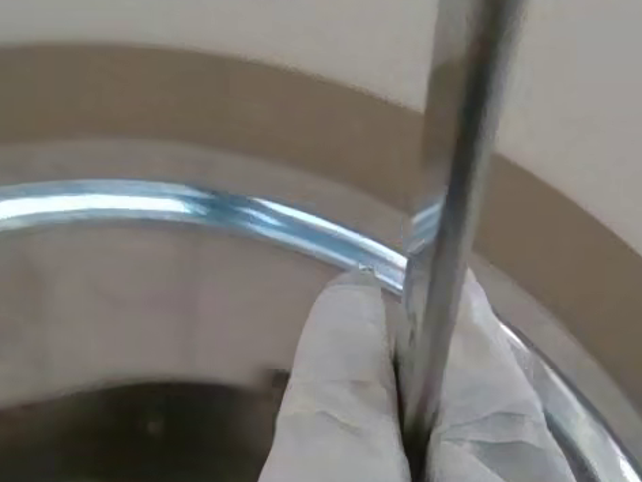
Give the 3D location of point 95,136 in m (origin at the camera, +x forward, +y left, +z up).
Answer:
(0.208, 0.052, 0.023)

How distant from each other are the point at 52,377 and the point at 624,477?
0.127 metres

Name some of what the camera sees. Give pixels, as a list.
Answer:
- near-upright ladle handle (468, 51)

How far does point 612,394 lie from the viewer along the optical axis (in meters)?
0.202

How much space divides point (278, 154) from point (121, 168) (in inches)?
1.49

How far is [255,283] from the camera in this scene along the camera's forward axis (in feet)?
0.661

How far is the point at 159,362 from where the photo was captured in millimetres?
190

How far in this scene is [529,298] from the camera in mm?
210

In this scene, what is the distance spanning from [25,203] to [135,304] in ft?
0.105

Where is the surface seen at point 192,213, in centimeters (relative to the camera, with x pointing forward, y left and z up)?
(20.3, 2.9, 0.6)

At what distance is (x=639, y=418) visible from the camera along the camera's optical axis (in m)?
0.202

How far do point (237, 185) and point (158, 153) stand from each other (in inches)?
0.77

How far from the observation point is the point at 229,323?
196mm

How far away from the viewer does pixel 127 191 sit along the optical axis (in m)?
0.200

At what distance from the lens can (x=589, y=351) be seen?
8.17 inches
